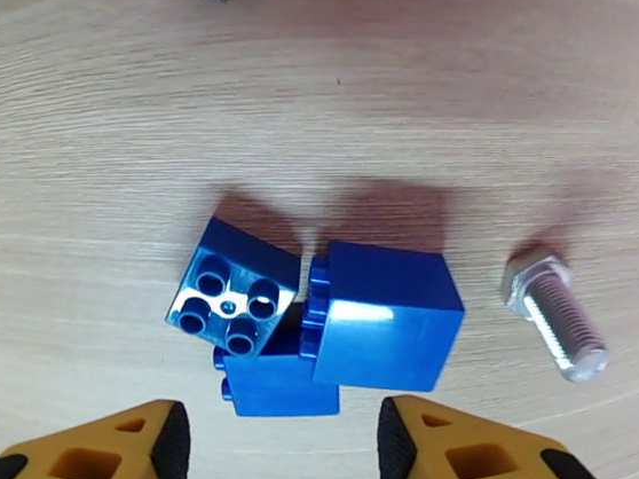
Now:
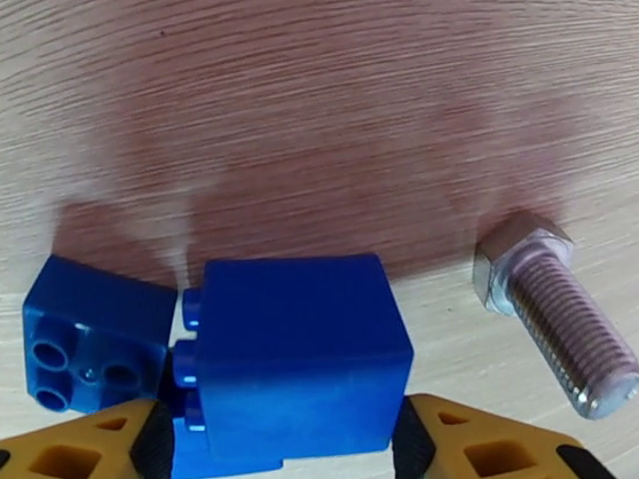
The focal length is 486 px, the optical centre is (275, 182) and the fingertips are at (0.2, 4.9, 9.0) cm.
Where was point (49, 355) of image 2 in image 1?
[210, 286]
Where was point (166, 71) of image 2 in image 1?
[335, 107]
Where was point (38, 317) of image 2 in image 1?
[206, 255]
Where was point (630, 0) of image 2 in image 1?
[637, 109]
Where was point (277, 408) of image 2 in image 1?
[368, 343]
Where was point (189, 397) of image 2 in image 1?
[304, 334]
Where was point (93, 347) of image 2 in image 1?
[245, 284]
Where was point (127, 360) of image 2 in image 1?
[268, 297]
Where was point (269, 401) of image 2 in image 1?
[367, 332]
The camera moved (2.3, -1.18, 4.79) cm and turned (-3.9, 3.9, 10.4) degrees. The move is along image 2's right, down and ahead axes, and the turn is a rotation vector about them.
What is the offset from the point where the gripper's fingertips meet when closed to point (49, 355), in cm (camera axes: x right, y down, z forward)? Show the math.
Match in image 1: (210, 286)
Lens distortion: too large to triangulate
Depth by eye ≈ 9.0 cm
Right of the camera ≈ -4.9 cm
Down from the camera ≈ 3.7 cm
Offset = (right, down, depth) − fingertips = (-4.9, 3.7, 9.0) − (0.2, 4.9, 9.0) = (-5.1, -1.2, 0.0) cm
Would the fingertips close on that exact spot? no
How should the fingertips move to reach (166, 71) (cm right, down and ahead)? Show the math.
Match in image 1: (335, 107)
Lens distortion: small
With the camera's turn undone = (335, 107) rotated by (3.9, -3.9, -10.4) degrees = (285, 67)
Shift in x = 285 − 166 = 119 px
Pixels from centre = 285 − 275 = 10 px
Depth = (focal length × move right − pixels from centre × move ahead) ÷ shift = (486 × 2.3 − 10 × 4.79) ÷ 119 = (1117.8 − 47.9) ÷ 119 = 1069.9 ÷ 119 = 9.0 cm
Right of the camera = (x − centre x) × depth ÷ focal length = (166 − 275) × 9.0 ÷ 486 = -2.0 cm
Down from the camera = (y − centre y) × depth ÷ focal length = (71 − 182) × 9.0 ÷ 486 = -2.1 cm
Offset = (right, down, depth) − fingertips = (-2.0, -2.1, 9.0) − (0.2, 4.9, 9.0) = (-2.2, -7.0, 0.0) cm
Would the fingertips close on that exact spot? no
